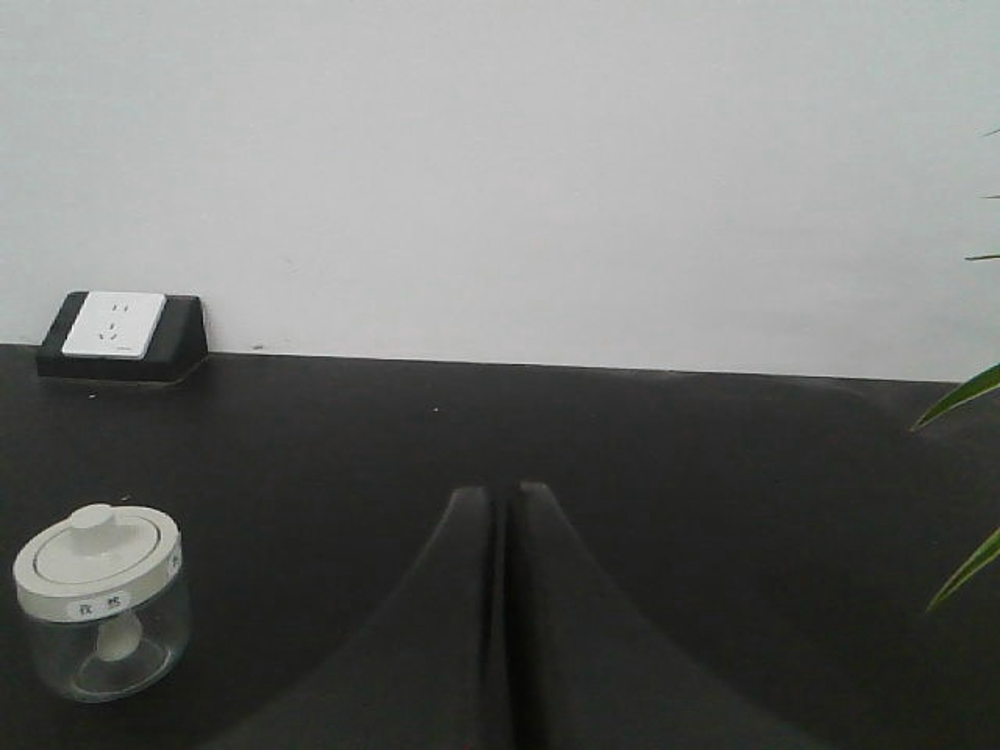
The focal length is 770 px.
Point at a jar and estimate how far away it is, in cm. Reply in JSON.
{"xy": [102, 600], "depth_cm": 38.7}
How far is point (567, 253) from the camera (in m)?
0.840
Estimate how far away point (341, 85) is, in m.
0.780
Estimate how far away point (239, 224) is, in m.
0.841
